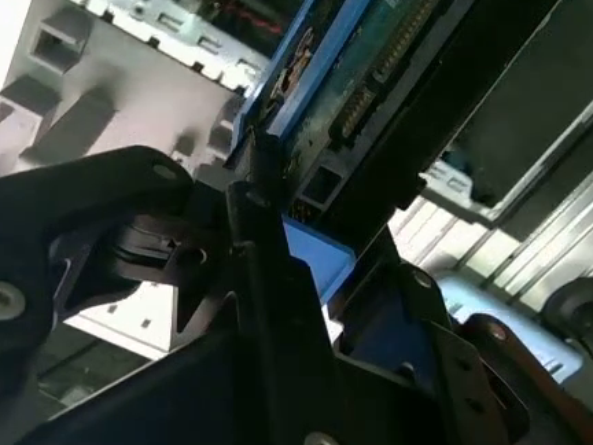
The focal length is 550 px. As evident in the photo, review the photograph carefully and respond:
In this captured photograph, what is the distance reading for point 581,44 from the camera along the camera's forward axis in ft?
1.146

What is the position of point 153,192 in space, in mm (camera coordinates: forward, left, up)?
(101, 27, 6)

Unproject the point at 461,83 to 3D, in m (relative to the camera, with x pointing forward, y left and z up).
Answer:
(0.112, -0.034, 0.028)

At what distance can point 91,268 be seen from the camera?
100 mm

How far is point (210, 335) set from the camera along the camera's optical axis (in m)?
0.083

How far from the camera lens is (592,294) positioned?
22.71 inches

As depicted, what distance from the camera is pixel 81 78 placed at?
443 mm

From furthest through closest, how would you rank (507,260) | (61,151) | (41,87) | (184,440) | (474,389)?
(507,260), (41,87), (61,151), (474,389), (184,440)

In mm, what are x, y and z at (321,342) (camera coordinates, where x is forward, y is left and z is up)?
(81, -4, -18)

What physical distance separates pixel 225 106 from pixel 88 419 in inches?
16.33

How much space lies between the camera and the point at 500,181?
34.0 centimetres

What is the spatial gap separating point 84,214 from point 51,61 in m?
0.367

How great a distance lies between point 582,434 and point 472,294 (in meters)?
0.458

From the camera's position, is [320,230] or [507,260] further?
[507,260]

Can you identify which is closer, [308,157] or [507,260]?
[308,157]

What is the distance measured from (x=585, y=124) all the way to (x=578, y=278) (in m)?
0.325

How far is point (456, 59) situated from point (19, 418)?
0.319ft

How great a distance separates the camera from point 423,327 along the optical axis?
0.105 metres

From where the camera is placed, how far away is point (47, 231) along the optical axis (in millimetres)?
80

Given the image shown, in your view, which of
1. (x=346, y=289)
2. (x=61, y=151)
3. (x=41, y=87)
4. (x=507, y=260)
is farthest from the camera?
(x=507, y=260)

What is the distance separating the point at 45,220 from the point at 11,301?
18 mm

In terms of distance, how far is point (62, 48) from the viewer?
414 millimetres
